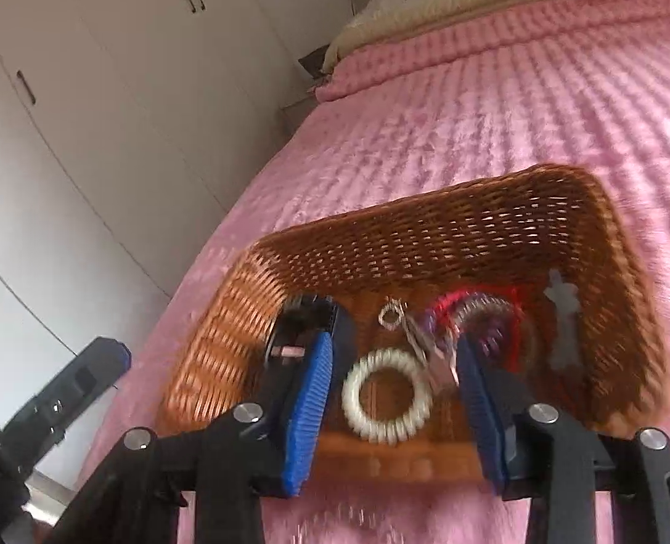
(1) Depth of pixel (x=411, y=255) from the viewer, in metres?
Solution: 0.271 metres
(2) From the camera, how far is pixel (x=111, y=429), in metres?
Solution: 0.357 metres
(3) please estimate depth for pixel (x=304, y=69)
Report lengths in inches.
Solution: 73.1 inches
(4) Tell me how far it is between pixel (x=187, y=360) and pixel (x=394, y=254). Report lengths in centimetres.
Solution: 17.1 centimetres
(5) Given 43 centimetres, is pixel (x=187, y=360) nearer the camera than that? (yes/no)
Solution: yes
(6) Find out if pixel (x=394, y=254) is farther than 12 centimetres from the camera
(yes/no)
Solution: yes
